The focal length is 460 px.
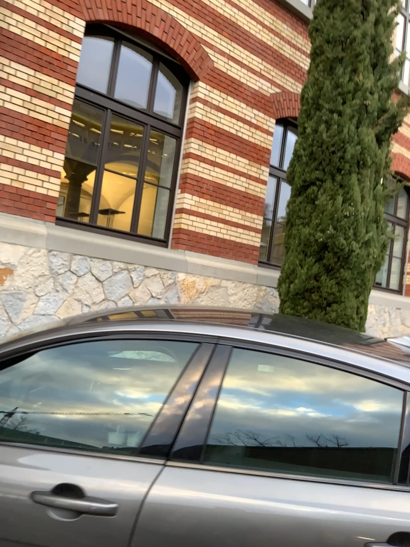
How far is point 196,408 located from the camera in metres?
1.43

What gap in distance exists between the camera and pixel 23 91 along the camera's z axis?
4801 millimetres

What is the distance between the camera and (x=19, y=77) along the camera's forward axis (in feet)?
15.6

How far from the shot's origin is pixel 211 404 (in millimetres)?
1453

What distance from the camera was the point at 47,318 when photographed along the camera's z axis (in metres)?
4.85

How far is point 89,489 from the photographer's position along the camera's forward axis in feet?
4.26

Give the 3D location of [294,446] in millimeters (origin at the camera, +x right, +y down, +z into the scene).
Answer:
(268, 530, 1357)

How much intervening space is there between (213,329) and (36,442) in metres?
0.66

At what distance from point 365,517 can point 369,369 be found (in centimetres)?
43

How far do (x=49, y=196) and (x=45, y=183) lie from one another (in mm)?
142

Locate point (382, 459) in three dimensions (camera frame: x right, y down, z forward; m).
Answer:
(0.54, 0.58, 1.38)

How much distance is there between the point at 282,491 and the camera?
1.26 metres

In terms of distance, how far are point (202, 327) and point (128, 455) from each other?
0.46 metres

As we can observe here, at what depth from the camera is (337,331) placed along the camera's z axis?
166 cm

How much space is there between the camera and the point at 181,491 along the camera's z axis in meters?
1.28

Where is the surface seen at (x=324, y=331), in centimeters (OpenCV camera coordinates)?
(43, 23, 165)

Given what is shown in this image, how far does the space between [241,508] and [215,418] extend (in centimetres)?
26

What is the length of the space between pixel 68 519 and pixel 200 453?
0.41m
